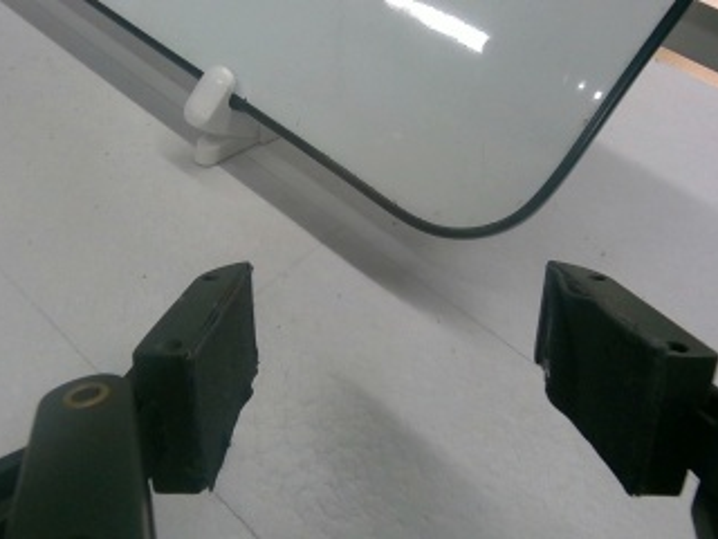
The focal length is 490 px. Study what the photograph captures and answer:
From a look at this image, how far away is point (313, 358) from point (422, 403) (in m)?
0.035

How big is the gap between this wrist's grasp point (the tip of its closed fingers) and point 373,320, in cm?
4.7

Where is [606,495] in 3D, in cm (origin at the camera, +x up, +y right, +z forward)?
(-6.4, 7.0, 13.7)

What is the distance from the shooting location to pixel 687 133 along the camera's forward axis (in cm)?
28.0

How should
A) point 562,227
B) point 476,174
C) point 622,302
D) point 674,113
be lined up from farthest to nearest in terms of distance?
point 674,113 > point 562,227 > point 476,174 > point 622,302

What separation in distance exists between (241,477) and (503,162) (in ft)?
0.367

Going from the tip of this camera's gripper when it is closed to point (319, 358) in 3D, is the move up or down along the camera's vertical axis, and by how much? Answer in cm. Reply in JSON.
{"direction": "down", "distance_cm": 2.0}

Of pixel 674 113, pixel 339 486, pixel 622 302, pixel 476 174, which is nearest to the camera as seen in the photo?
pixel 622 302

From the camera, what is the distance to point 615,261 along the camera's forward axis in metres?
0.200

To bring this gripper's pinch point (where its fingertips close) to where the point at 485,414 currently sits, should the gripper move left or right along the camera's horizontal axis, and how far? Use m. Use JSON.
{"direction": "right", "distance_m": 0.030}

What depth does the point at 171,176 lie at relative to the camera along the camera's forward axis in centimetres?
18.0

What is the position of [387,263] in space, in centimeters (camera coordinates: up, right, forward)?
(0.2, 1.0, 17.4)

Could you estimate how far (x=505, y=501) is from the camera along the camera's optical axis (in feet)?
0.428

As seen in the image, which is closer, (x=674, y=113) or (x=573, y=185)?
(x=573, y=185)

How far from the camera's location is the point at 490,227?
0.144 m

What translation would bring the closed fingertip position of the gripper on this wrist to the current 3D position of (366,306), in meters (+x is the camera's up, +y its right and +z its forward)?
(-0.006, -0.005, 0.049)

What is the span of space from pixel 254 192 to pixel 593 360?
136 millimetres

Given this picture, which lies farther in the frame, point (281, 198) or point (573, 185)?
point (573, 185)

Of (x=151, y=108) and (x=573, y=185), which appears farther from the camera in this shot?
(x=573, y=185)

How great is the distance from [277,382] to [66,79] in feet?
0.535

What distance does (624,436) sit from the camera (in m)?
0.075

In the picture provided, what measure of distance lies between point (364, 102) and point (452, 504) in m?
0.120

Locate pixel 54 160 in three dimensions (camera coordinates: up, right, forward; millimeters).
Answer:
(39, -110, 173)

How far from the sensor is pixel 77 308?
0.140 meters

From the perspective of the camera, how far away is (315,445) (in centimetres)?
13.0

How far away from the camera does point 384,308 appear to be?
16.2 cm

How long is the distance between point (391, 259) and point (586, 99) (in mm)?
79
